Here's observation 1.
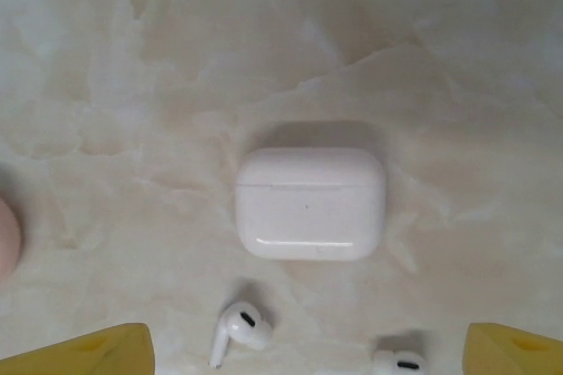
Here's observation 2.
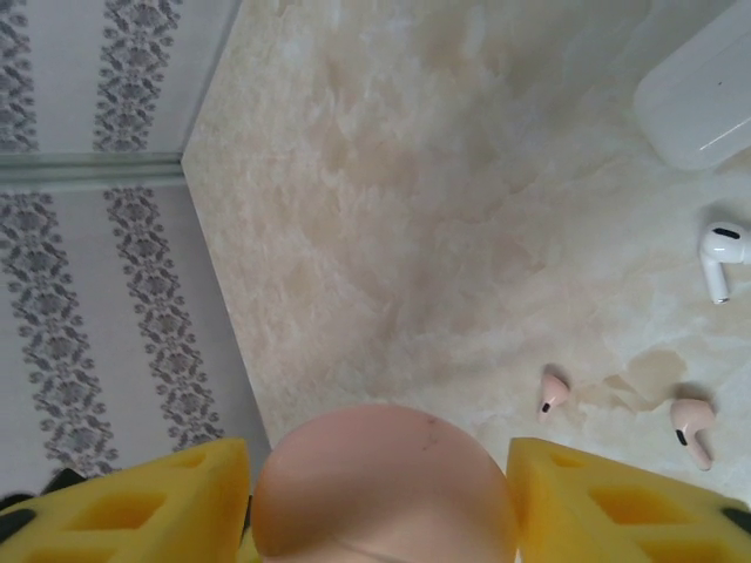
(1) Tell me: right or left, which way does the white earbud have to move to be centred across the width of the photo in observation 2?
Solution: left
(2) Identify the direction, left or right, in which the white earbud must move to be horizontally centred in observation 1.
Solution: left
